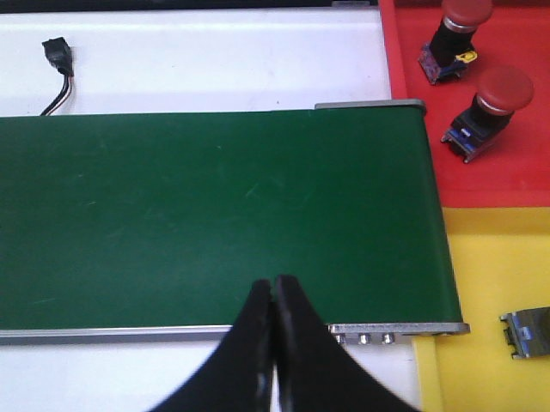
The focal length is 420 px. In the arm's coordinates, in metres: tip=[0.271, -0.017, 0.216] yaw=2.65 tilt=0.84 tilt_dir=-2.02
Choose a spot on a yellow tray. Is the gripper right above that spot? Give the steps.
Yellow tray: pixel (468, 372)
Going straight down, the gripper lands at: (294, 365)
Error right in the picture ≈ 0.118 m
Error up in the picture ≈ 0.001 m
Picture right, in the arm's axes = (cos(yaw), sin(yaw)) = (cos(2.65), sin(2.65)) = (-0.882, 0.472)
Picture up, in the arm's axes = (-sin(yaw), cos(yaw)) = (-0.472, -0.882)
Move = error right · picture right + error up · picture up = 0.118 · (-0.882, 0.472) + 0.001 · (-0.472, -0.882) = (-0.105, 0.055) m
Goal = tip + move = (0.271, -0.017) + (-0.105, 0.055) = (0.166, 0.038) m
Distance to move = √((-0.105)² + 0.055²) = 0.119 m
Lined up (within 0.02 m)? 0.119 ≥ 0.02, so no
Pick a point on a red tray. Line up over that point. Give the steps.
Red tray: pixel (509, 175)
Going straight down, the gripper lands at: (294, 365)
Error right in the picture ≈ 0.182 m
Error up in the picture ≈ 0.151 m
Picture right, in the arm's axes = (cos(yaw), sin(yaw)) = (cos(2.65), sin(2.65)) = (-0.882, 0.472)
Picture up, in the arm's axes = (-sin(yaw), cos(yaw)) = (-0.472, -0.882)
Move = error right · picture right + error up · picture up = 0.182 · (-0.882, 0.472) + 0.151 · (-0.472, -0.882) = (-0.232, -0.047) m
Goal = tip + move = (0.271, -0.017) + (-0.232, -0.047) = (0.039, -0.064) m
Distance to move = √((-0.232)² + (-0.047)²) = 0.237 m
Lined up before moving (within 0.02 m)? 0.237 ≥ 0.02, so no
